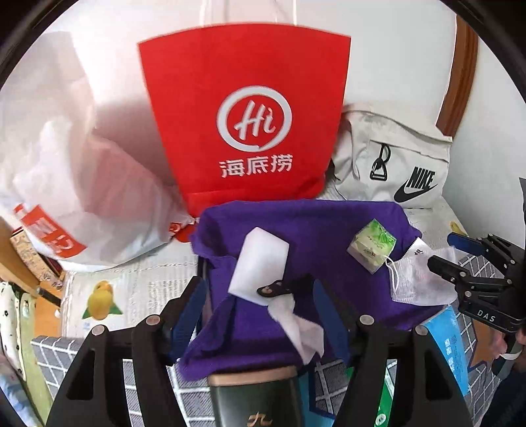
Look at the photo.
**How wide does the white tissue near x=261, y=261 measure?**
5.6 centimeters

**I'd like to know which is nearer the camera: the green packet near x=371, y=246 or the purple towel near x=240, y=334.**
The purple towel

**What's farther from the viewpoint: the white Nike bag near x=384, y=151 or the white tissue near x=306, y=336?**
The white Nike bag

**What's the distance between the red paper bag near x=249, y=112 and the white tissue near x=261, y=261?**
16.8 centimeters

